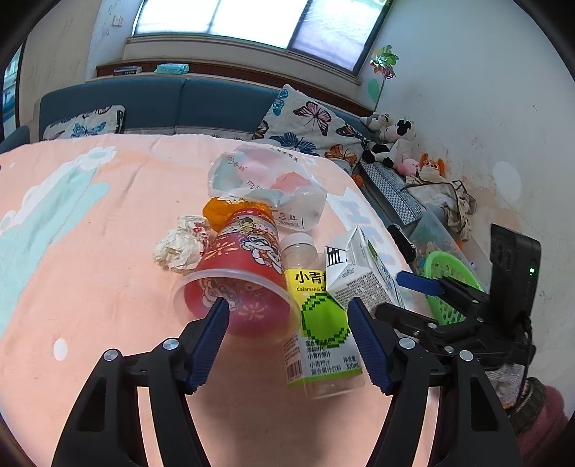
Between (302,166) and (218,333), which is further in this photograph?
(302,166)

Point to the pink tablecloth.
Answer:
(108, 252)

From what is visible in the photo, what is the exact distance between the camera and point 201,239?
0.179 m

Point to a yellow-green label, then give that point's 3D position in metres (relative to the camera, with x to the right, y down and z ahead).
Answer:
[320, 316], at (0.026, 0.056, 0.165)

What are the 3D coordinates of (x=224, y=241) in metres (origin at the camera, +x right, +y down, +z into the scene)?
(-0.045, -0.002, 0.156)

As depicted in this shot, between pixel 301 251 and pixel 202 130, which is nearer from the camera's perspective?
pixel 301 251

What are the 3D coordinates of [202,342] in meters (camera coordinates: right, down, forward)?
(-0.034, 0.040, 0.079)

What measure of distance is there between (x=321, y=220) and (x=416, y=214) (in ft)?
2.588

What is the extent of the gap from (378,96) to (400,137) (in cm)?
47.6

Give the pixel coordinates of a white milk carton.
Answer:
[363, 273]

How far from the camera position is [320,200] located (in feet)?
0.712

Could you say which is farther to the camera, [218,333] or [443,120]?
[443,120]

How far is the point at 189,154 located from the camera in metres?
0.342

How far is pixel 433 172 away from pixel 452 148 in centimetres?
20.7

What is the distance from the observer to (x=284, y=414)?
13.8 centimetres

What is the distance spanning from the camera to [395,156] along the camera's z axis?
1.070 m

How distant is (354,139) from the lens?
1105 mm

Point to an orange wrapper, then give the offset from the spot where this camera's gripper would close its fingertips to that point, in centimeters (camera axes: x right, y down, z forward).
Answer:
(219, 212), offset (-6.8, -6.7, 8.7)

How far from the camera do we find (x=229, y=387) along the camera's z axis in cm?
14.2

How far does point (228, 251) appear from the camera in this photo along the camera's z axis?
0.142 meters

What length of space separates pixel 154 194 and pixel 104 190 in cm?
8.3

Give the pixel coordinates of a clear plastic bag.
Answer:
(266, 183)

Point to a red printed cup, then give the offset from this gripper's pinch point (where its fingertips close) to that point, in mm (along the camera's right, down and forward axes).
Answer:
(244,259), offset (-26, -26, 5)
